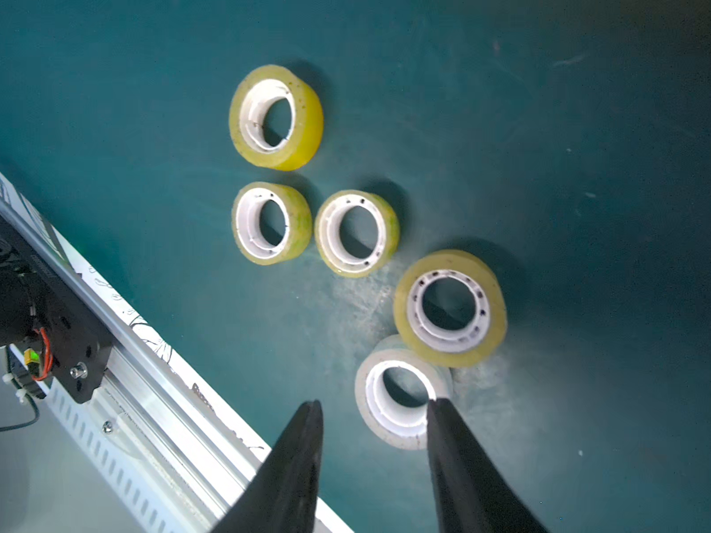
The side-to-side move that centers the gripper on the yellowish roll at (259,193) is 6.1 centimeters left.
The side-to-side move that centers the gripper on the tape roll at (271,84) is 5.1 centimeters left.
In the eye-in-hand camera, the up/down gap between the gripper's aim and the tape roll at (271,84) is 9.4 centimeters up.
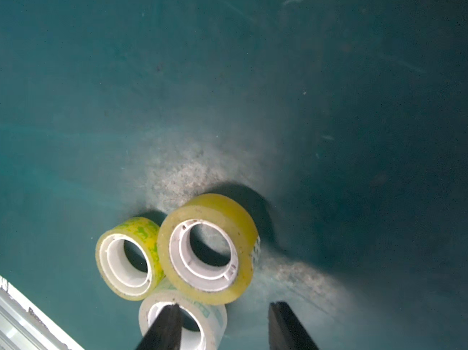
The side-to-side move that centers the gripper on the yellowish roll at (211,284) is 0.4 centimeters left.
